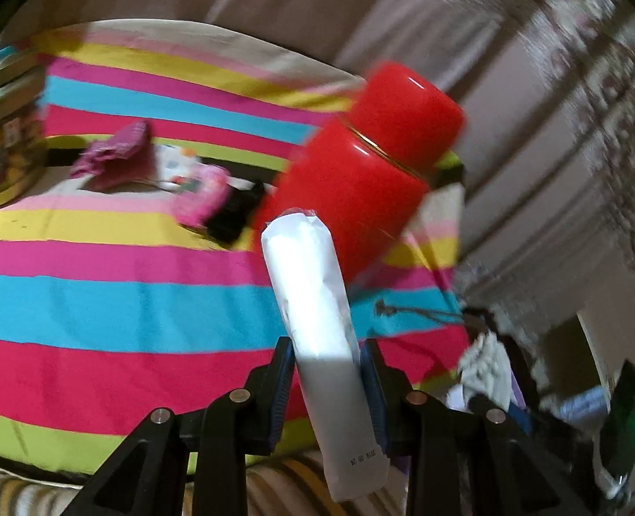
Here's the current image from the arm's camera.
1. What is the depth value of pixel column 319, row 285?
11.3cm
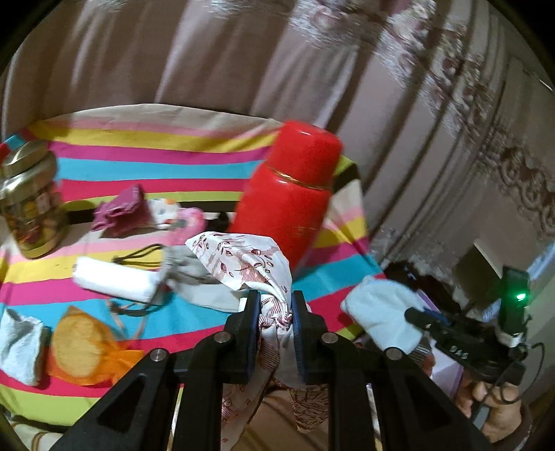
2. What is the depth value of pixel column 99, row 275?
19.9cm
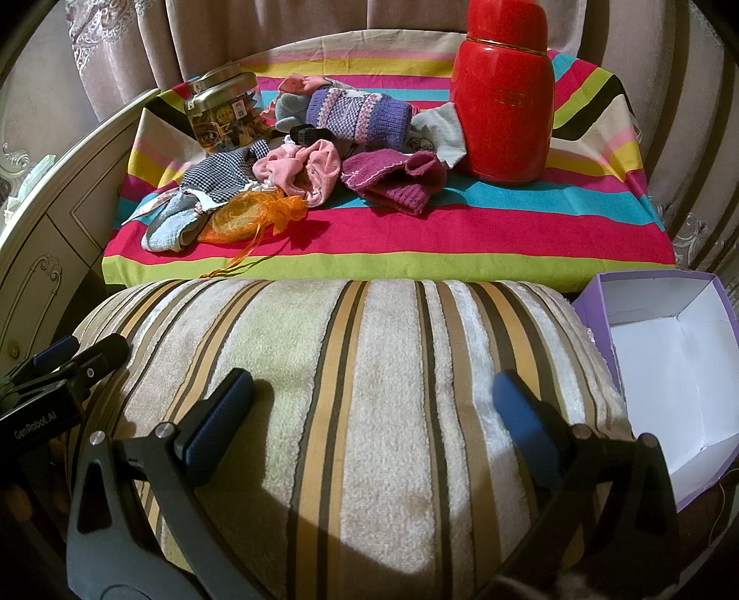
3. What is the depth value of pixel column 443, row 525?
6.4cm
